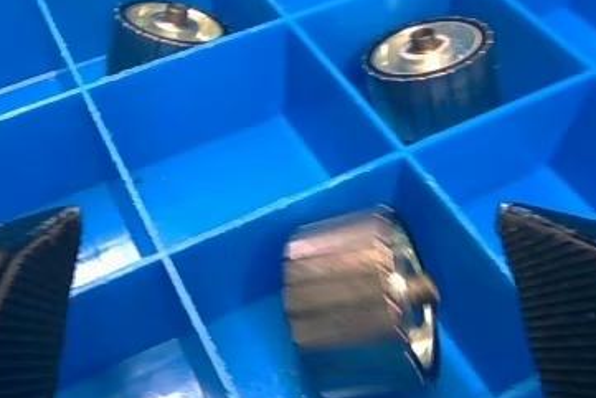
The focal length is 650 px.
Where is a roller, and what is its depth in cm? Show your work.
Location: (359, 303)
Endpoints: (341, 214), (381, 395)
Apparent span = sqrt((381 - 341)^2 + (395 - 214)^2) = 185 px
True span: about 3.6 cm
Depth = focal length * true span / apparent span = 650 * 3.6 / 185 = 12.6 cm
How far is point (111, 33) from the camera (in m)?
0.178
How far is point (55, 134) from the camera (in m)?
0.152
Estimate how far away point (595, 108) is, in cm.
15.1
